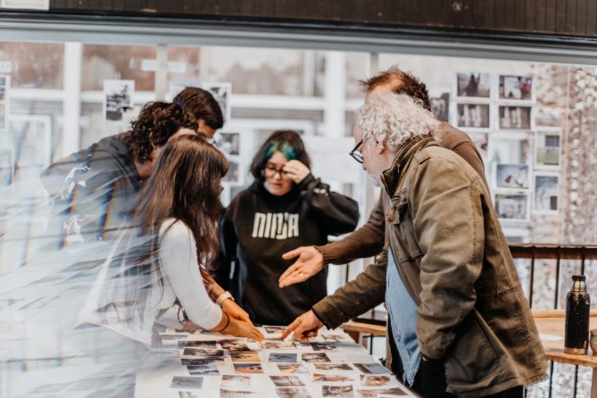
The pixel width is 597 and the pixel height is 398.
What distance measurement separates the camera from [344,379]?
191cm

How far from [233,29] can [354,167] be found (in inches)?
42.7

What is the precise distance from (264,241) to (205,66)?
182cm

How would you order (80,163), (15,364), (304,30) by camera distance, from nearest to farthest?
(15,364)
(80,163)
(304,30)

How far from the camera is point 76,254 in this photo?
77.6 inches

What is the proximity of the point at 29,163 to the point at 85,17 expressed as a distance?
2.90ft

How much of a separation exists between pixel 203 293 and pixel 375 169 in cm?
65

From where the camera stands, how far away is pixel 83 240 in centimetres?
211

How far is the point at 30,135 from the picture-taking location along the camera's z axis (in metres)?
4.04

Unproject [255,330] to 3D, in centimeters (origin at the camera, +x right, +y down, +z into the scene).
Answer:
(-15, 45, 234)

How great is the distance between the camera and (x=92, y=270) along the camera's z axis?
75.4 inches

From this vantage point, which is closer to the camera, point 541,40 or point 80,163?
point 80,163

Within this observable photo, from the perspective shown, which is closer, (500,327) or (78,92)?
(500,327)

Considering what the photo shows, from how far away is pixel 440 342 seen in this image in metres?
1.81

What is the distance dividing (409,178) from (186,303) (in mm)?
755

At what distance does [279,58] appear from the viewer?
5.91 meters

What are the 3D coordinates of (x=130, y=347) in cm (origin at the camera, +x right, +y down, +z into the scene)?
(-46, 41, 189)

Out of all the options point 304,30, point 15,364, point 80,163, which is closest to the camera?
point 15,364

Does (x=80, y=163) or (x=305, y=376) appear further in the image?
(x=80, y=163)

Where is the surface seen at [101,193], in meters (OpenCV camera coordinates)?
(-0.73, -0.02, 2.54)

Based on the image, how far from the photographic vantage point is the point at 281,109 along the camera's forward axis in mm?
5801

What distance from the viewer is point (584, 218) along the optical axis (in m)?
4.23

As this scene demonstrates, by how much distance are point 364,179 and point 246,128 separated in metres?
0.80
